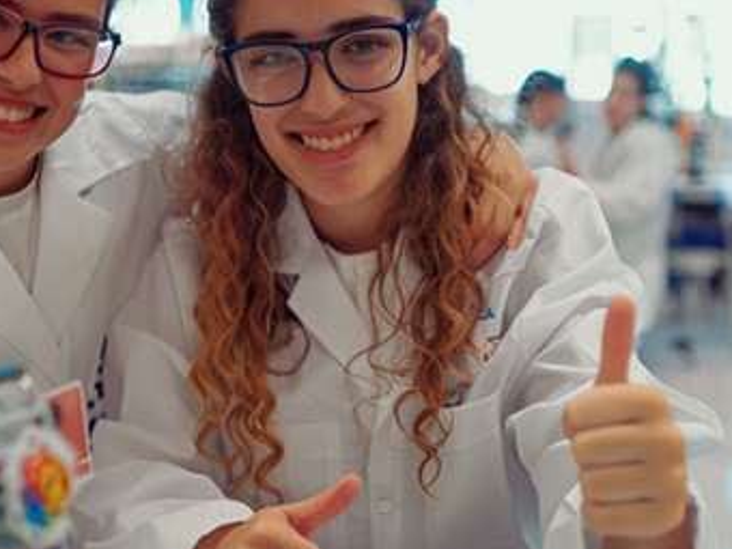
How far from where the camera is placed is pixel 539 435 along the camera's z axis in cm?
156

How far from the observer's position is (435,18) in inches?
65.1

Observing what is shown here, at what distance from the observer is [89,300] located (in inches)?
65.6

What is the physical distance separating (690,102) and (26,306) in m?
6.71

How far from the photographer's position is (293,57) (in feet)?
5.01

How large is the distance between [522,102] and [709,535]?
1.34 meters

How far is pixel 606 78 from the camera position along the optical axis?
734 cm

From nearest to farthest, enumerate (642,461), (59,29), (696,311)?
1. (642,461)
2. (59,29)
3. (696,311)

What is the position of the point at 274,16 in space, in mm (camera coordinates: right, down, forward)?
(-86, -243, 1524)

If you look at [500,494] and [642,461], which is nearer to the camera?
[642,461]

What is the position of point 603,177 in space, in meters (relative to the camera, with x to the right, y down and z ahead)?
(0.96, -0.39, 6.74)

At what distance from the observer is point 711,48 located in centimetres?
782

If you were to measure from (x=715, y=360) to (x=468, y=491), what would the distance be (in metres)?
5.80

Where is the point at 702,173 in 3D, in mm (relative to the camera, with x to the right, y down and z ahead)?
(1617, -488, 8048)

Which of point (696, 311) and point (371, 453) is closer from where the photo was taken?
point (371, 453)

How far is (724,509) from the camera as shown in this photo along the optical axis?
4611mm

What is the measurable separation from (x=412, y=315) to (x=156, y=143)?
38 cm

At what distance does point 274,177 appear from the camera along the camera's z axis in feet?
5.51

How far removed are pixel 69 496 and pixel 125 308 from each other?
81cm

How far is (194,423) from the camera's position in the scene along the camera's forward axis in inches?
63.4

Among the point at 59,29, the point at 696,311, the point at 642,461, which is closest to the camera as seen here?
the point at 642,461

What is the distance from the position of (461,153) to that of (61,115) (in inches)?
16.3

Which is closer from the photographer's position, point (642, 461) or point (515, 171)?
point (642, 461)
